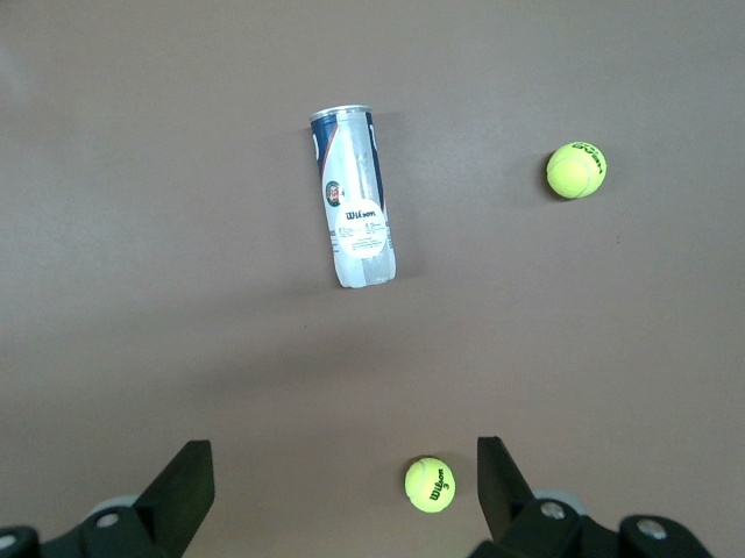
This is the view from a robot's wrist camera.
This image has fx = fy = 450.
the can physical width - 7.2 centimetres
